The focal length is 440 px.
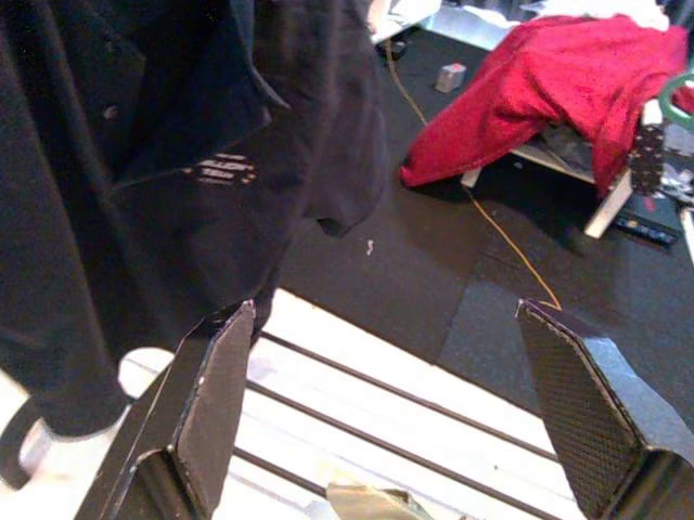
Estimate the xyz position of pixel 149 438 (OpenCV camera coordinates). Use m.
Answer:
(-0.031, 0.028, 0.068)

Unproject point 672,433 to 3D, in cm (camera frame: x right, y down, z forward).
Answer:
(4.9, 2.7, 6.7)

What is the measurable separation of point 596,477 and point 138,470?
2.95 inches

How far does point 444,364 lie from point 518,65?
842 mm

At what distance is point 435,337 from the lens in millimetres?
1037

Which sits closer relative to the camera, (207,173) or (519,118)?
(207,173)

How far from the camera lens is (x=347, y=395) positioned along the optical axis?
0.900 meters

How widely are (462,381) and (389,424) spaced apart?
0.663 feet

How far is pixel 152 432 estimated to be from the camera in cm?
6.9

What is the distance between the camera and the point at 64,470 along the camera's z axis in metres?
0.741

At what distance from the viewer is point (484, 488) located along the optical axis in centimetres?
81.5

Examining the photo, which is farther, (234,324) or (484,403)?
(484,403)

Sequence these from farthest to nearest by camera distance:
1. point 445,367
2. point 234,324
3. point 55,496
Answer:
point 445,367, point 55,496, point 234,324

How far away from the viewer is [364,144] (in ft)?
1.351

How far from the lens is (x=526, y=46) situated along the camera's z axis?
1269 mm

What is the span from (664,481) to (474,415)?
3.037 ft

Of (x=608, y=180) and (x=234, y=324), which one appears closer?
(x=234, y=324)

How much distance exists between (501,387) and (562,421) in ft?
3.174

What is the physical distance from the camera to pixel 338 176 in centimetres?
42.2

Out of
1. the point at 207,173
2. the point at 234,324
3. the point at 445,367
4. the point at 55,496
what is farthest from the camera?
the point at 445,367

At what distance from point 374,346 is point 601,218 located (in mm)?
917

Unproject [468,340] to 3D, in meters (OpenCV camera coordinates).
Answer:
(0.290, 0.203, 1.047)

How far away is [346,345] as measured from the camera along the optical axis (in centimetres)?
98.6
